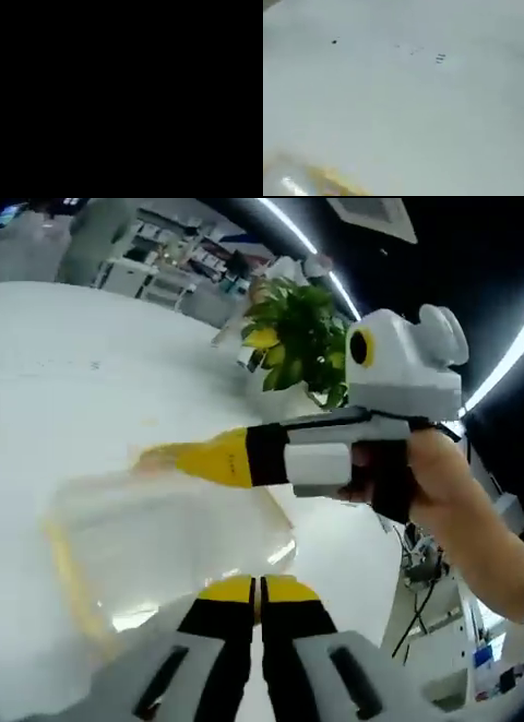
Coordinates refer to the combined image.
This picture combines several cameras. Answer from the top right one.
d(the blurred container at (270, 185), the table at (433, 81))	260mm.
depth of the table at (433, 81)	302mm.
distance from camera to pixel (296, 141)	249mm.
greater camera distance (pixel (502, 116), the blurred container at (270, 185))	Pixel (502, 116).
pixel (303, 160)–pixel (422, 189) distance	146mm.
